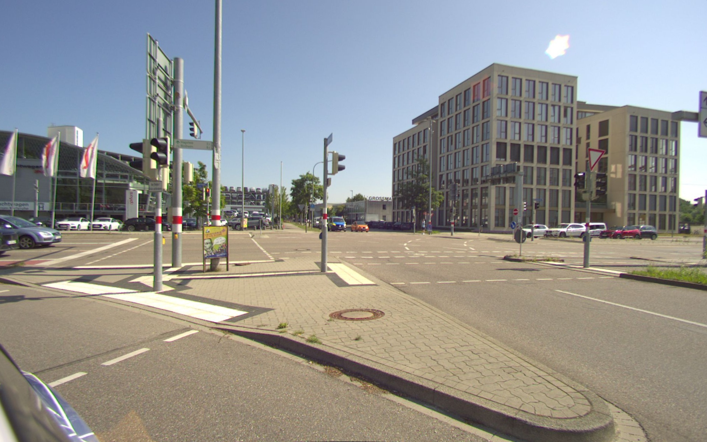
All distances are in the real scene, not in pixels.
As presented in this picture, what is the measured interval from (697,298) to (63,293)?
1285cm

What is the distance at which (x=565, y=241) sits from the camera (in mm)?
31378

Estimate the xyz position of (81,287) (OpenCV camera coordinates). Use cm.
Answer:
(-595, 146, 819)

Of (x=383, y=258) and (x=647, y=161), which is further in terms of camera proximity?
(x=647, y=161)

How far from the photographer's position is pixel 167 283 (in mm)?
8754

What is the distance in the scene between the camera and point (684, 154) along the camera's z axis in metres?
71.1

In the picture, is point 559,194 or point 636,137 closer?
point 559,194

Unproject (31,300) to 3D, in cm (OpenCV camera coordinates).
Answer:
(-601, 148, 697)

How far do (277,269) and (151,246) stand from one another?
11730mm

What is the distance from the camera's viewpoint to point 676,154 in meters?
71.1

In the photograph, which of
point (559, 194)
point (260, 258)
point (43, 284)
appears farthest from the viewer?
point (559, 194)

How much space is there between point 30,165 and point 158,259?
48641 millimetres

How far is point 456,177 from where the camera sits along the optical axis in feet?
227

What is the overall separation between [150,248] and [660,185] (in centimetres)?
8612

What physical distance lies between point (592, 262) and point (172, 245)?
65.1 ft

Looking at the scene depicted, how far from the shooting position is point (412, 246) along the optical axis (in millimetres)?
21177

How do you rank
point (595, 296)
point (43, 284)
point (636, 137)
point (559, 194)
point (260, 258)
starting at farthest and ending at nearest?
point (636, 137) > point (559, 194) > point (260, 258) > point (43, 284) > point (595, 296)

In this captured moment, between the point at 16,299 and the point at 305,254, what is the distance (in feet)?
31.6

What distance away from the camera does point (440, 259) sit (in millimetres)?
14886

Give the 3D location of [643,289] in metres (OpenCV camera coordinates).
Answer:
(6.62, 1.53, 8.24)

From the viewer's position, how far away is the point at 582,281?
9.32 meters

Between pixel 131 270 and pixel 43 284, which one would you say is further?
pixel 131 270

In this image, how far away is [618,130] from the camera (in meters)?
68.4
